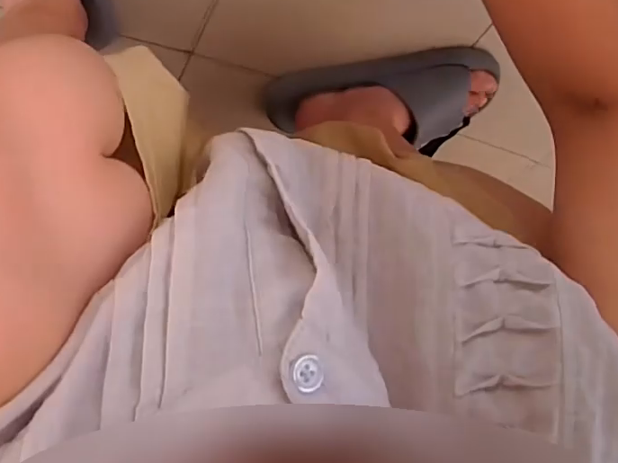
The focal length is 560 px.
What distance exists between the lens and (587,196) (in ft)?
0.852

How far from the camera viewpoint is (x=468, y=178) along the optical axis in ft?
1.238

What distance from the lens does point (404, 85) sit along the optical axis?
0.574 m

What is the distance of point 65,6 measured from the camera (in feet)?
1.246

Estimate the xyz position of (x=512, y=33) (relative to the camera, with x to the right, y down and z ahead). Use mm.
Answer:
(115, -96, 270)

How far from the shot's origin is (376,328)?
231 mm

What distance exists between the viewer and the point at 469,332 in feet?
0.689

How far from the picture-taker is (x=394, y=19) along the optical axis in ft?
1.830

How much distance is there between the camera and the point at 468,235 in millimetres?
235

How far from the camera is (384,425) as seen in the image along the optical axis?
0.590ft
